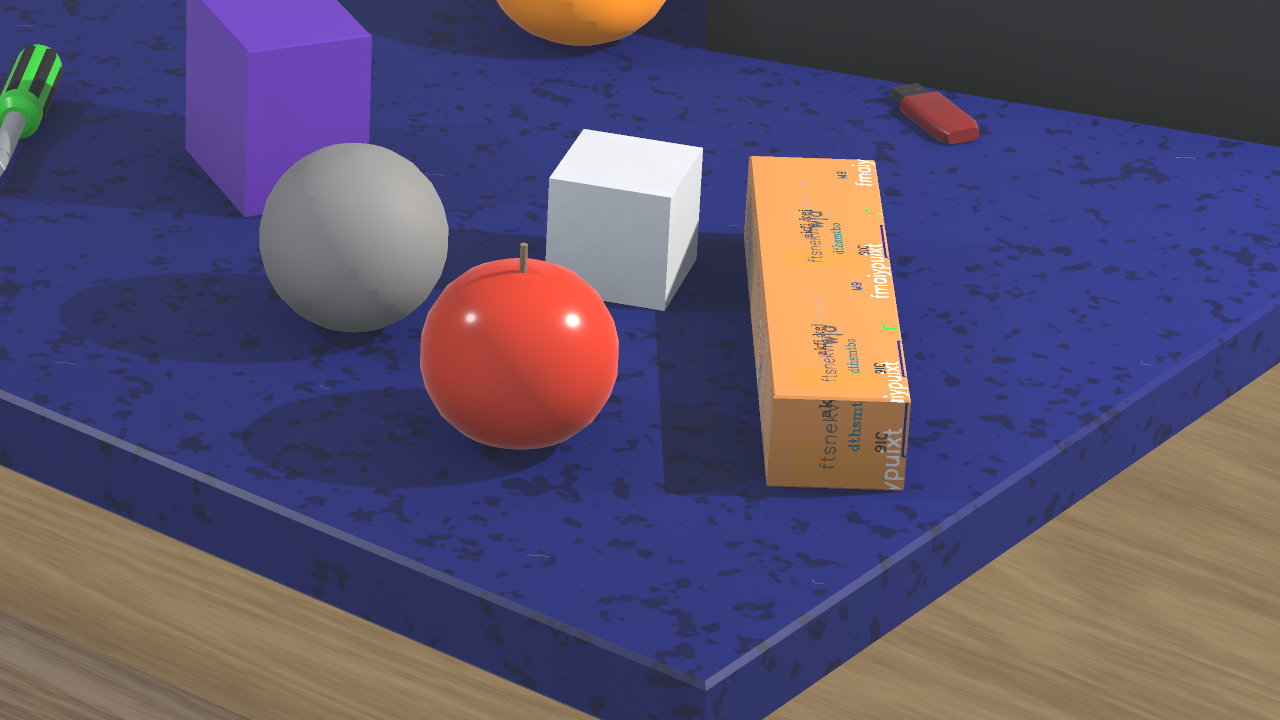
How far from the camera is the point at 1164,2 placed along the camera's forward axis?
1979mm

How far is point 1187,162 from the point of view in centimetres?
197.4

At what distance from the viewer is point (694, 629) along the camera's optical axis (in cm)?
163.7

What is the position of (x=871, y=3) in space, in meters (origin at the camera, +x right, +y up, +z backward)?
(0.091, 0.141, -2.017)

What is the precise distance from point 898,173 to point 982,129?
0.056 metres

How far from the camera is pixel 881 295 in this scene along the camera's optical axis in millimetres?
1780

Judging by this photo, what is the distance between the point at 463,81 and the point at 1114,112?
0.839ft

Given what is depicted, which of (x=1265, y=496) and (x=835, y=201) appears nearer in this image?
(x=835, y=201)

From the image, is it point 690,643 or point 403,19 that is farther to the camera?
point 403,19

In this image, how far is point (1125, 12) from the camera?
6.516 feet

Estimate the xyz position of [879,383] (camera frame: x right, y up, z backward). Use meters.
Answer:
(0.081, -0.008, -1.720)

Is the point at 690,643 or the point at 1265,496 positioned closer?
the point at 690,643

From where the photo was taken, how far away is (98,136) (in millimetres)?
1947

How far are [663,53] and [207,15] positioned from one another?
0.744 ft

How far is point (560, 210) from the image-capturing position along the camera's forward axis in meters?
1.832

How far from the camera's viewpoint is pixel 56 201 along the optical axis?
189.5 cm

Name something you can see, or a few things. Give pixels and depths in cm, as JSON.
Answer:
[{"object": "screwdriver", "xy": [26, 96], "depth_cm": 193.4}, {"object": "block", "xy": [271, 89], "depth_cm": 187.0}]

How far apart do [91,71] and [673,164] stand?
0.279 meters
